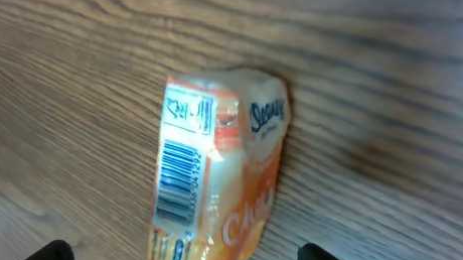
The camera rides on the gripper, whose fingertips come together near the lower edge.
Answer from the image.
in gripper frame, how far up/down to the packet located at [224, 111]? Up by 4.1 cm.
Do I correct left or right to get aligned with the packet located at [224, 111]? Right.
